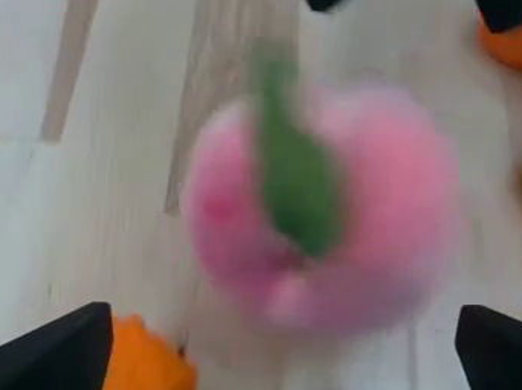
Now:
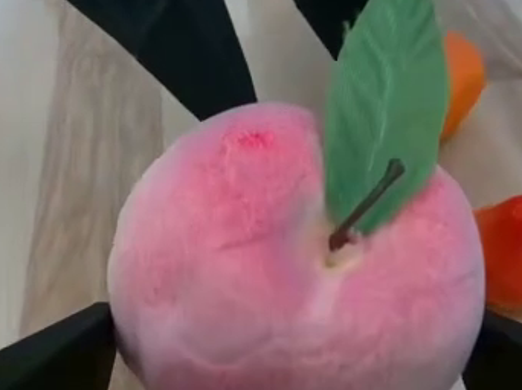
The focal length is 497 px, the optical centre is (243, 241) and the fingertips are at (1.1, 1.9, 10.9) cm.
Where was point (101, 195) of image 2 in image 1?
[243, 55]
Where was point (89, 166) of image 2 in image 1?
[234, 27]
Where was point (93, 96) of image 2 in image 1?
out of view
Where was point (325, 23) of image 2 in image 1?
out of view
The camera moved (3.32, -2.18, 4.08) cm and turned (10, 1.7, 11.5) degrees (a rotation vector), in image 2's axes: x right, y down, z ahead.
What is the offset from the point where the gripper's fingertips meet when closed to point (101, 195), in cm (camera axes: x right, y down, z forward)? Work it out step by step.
In image 1: (243, 55)
Lens distortion: small
Corrected for the turn = (243, 55) rotated by (-10, -1.7, -11.5) degrees = (202, 153)
Parallax in x = 202 − 101 = 101 px
Pixels from centre = 202 − 243 = -41 px
Depth = (focal length × move right − pixels from centre × move ahead) ÷ parallax = (497 × 3.32 − (-41) × 4.08) ÷ 101 = (1650.04 − (-167.28)) ÷ 101 = 1817.32 ÷ 101 = 18.0 cm
Right of the camera = (x − centre x) × depth ÷ focal length = (101 − 243) × 18.0 ÷ 497 = -5.1 cm
Down from the camera = (y − centre y) × depth ÷ focal length = (195 − 241) × 18.0 ÷ 497 = -1.7 cm
From the fingertips = (right, down, depth) − fingertips = (-5.1, -1.7, 18.0) − (1.1, 1.9, 10.9) = (-6.2, -3.6, 7.1) cm
Is that point where the fingertips would close? no
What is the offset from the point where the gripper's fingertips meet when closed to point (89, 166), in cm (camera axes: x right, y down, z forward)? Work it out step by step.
In image 1: (234, 27)
Lens distortion: small
Corrected for the turn = (234, 27) rotated by (-10, -1.7, -11.5) degrees = (188, 130)
Parallax in x = 188 − 89 = 99 px
Pixels from centre = 188 − 243 = -55 px
Depth = (focal length × move right − pixels from centre × move ahead) ÷ parallax = (497 × 3.32 − (-55) × 4.08) ÷ 99 = (1650.04 − (-224.4)) ÷ 99 = 1874.44 ÷ 99 = 18.9 cm
Right of the camera = (x − centre x) × depth ÷ focal length = (89 − 243) × 18.9 ÷ 497 = -5.9 cm
Down from the camera = (y − centre y) × depth ÷ focal length = (166 − 241) × 18.9 ÷ 497 = -2.9 cm
From the fingertips = (right, down, depth) − fingertips = (-5.9, -2.9, 18.9) − (1.1, 1.9, 10.9) = (-7.0, -4.8, 8.0) cm
Is that point where the fingertips would close? no
